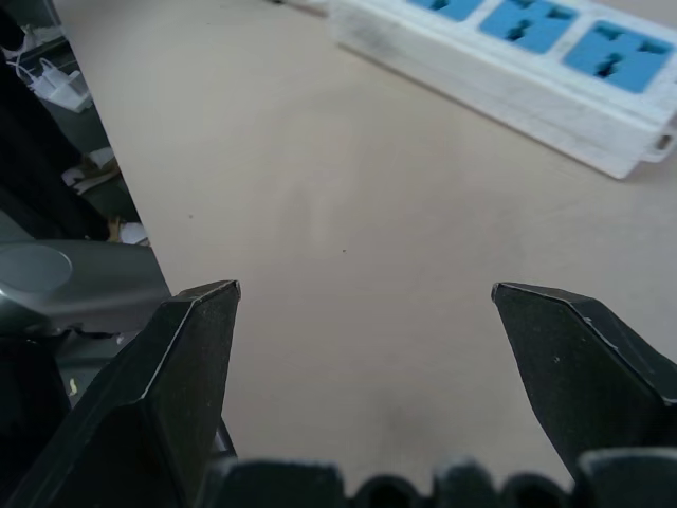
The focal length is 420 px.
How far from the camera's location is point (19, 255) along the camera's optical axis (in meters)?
0.363

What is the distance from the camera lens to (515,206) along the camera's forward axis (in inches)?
7.71

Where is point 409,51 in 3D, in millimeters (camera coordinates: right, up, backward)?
(41, 110, -224)

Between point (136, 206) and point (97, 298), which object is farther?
point (97, 298)

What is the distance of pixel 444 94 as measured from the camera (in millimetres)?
232

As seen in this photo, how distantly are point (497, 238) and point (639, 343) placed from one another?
12.8 centimetres

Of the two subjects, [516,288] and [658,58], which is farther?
[658,58]

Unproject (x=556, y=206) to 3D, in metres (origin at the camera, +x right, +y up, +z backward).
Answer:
(0.104, 0.022, -0.193)

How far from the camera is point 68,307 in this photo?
1.206 ft

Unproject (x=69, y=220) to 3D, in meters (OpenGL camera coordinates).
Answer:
(-0.577, 0.075, -0.902)

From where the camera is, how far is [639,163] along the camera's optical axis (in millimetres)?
199

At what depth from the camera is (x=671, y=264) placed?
176 mm

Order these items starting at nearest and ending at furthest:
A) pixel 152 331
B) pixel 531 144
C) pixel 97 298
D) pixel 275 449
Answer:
1. pixel 152 331
2. pixel 275 449
3. pixel 531 144
4. pixel 97 298

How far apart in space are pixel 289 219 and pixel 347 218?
0.029m

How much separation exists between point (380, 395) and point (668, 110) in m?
0.162

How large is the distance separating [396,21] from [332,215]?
0.107 meters

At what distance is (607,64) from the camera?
0.590 feet

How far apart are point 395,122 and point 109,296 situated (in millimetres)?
321

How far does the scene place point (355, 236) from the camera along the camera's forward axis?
19.9 centimetres

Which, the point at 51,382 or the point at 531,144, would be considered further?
the point at 51,382

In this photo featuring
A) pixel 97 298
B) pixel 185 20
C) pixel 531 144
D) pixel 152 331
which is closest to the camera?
pixel 152 331

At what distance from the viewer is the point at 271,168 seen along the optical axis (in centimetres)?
22.4

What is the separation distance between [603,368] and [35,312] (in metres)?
0.414
